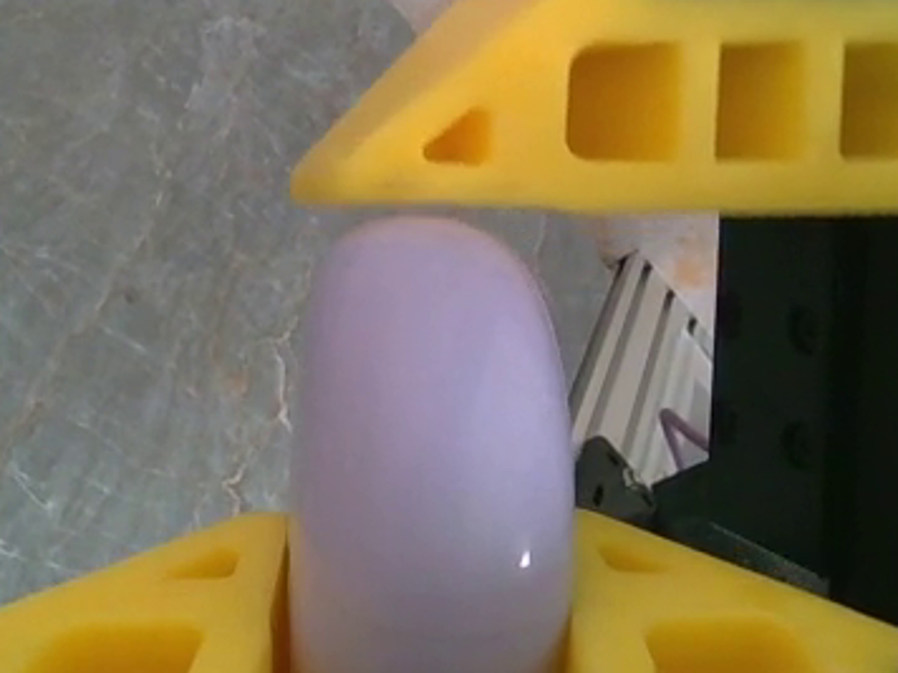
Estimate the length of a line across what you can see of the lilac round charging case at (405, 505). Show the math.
True size ≈ 2.0 cm
Edges: (291, 505), (573, 505)
Apparent size = 573 - 291 = 282 px
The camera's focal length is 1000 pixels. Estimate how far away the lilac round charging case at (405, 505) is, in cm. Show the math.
Distance = focal length * true size / apparent size = 1000 * 2.0 / 282 = 7.1 cm
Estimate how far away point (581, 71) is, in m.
0.098
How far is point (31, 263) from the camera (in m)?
0.400
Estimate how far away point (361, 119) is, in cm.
9.0
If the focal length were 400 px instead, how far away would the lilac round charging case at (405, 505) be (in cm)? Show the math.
Distance = focal length * true size / apparent size = 400 * 2.0 / 282 = 2.8 cm
